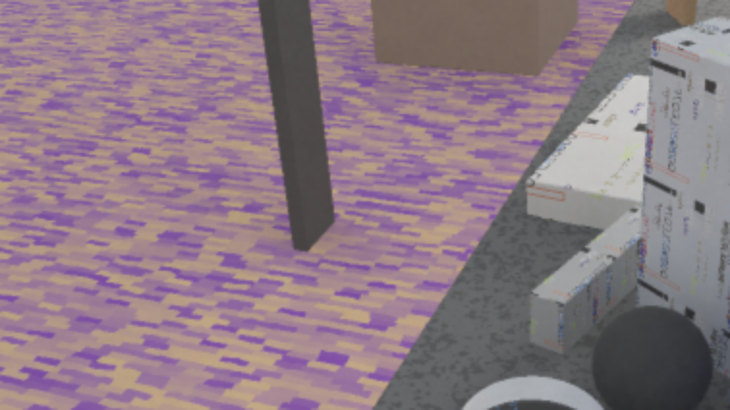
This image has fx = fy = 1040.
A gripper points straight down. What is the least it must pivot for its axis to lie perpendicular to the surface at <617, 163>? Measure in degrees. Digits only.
0
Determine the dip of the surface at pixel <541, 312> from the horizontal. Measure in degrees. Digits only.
90
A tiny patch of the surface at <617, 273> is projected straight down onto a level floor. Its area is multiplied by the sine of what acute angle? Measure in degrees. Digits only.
1
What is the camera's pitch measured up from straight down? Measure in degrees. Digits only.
62
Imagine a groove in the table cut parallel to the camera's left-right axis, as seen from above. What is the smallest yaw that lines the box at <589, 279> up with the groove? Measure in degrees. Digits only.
49
